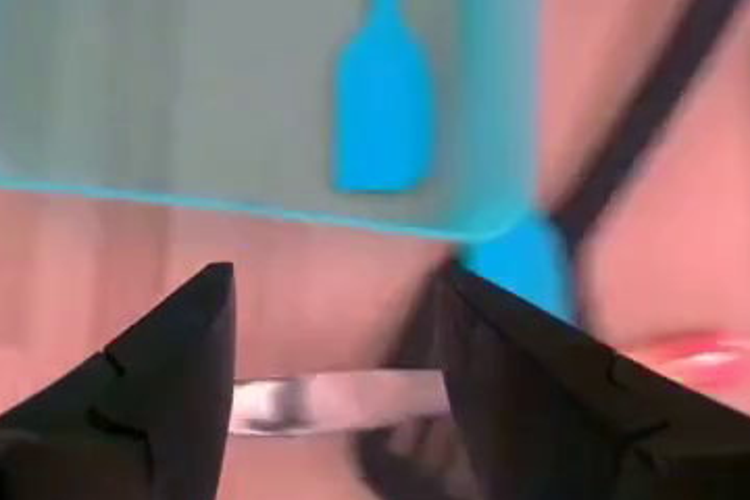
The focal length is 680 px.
### Which side of the fingers is the slim blue utensil at (382, 90) on, and how far over, in centimetres?
right: 2.7 centimetres

### How far past the fingertips, in the pointing direction, is the slim blue utensil at (382, 90), in centimetres?
16.0 centimetres

